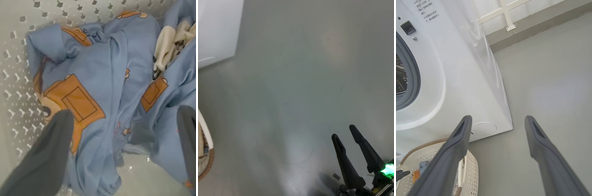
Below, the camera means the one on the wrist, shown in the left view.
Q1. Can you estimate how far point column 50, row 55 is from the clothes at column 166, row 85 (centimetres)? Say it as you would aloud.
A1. Eight centimetres

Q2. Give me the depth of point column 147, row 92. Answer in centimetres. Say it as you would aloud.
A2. Nineteen centimetres

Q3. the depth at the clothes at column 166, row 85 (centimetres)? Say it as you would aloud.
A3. Eighteen centimetres

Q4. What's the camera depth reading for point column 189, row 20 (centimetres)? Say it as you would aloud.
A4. Twenty centimetres

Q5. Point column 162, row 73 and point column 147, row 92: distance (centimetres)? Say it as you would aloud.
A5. Two centimetres

